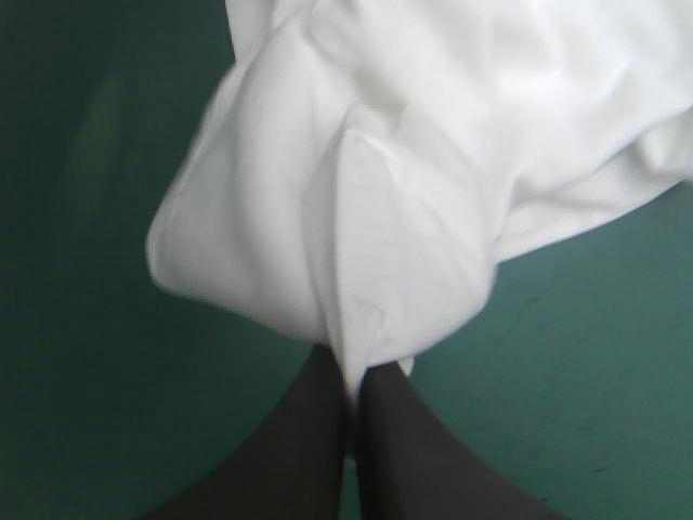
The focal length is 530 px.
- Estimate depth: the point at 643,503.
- 10.7 inches from the camera.
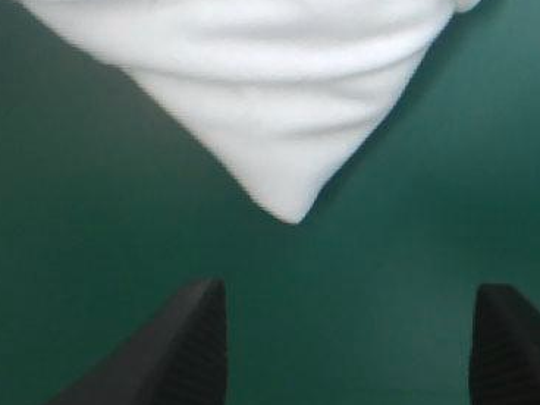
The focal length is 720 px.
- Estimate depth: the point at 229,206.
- 8.9 inches from the camera.
